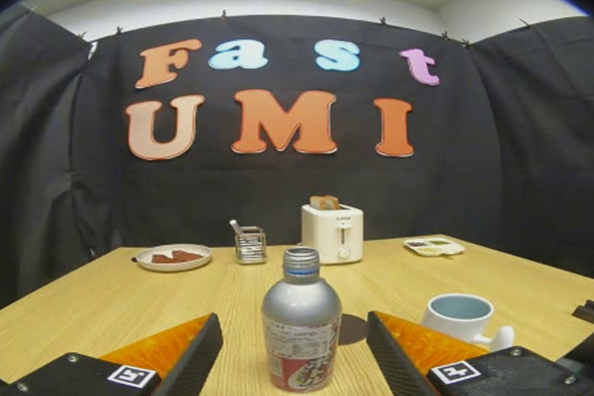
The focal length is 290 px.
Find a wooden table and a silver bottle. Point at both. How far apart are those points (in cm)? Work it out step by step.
Wooden table: pixel (119, 303), depth ≈ 45.2 cm
Silver bottle: pixel (302, 322), depth ≈ 20.1 cm
Offset across the image ≈ 33.0 cm
Depth offset = 45.2 − 20.1 = 25.1 cm
Total distance = √(offset across the image² + depth offset²) = √(33.0² + 25.1²) = 41.5 cm
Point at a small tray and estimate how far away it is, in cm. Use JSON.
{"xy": [433, 245], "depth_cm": 76.0}
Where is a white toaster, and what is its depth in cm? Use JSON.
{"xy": [334, 233], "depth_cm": 65.2}
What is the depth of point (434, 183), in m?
0.899
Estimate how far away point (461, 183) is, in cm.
90.5
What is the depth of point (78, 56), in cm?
71.6
